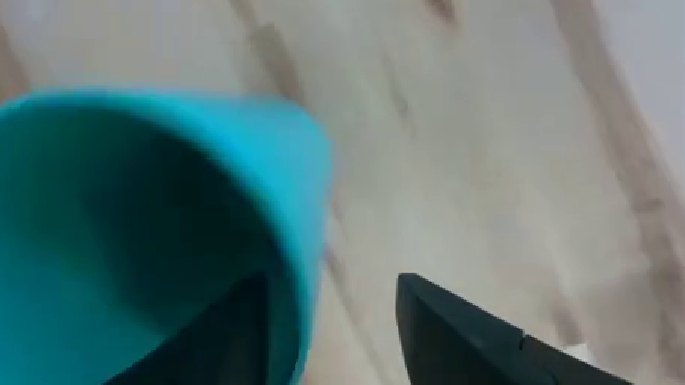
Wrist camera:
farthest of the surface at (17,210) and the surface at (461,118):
the surface at (461,118)
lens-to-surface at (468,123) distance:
20.2 cm
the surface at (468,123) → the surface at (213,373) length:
16.4 cm
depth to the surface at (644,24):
18.9 cm
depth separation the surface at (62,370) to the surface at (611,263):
10.2 cm
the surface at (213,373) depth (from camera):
6.0 cm
